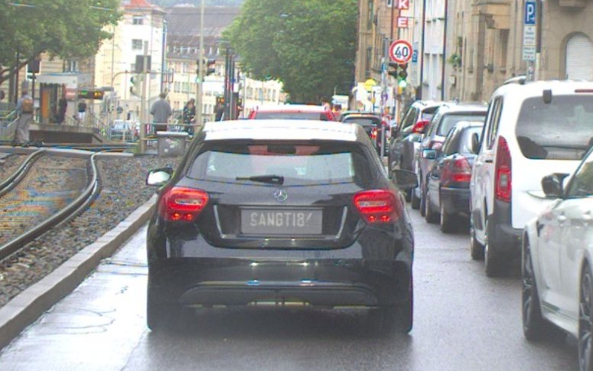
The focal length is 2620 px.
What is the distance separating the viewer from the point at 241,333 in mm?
17111

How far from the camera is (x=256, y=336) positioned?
17071 millimetres

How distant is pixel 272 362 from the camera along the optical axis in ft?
53.0

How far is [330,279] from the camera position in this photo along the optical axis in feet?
54.1

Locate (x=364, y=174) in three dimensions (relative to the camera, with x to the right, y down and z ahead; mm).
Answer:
(428, -65, 16477)

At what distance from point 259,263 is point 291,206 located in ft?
1.40

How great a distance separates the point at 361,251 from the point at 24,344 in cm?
221

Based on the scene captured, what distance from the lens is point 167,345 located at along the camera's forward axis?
16642 millimetres

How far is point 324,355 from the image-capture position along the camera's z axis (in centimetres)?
1631

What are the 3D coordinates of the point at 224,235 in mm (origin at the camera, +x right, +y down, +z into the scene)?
(-456, 318, 16549)

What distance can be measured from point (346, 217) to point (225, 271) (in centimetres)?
84

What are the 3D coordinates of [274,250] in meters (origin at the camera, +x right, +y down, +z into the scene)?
(-0.14, 0.41, 16.54)

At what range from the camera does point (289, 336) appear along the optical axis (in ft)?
54.8

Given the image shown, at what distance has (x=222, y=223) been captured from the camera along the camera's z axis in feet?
54.4

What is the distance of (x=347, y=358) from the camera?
16.2 meters
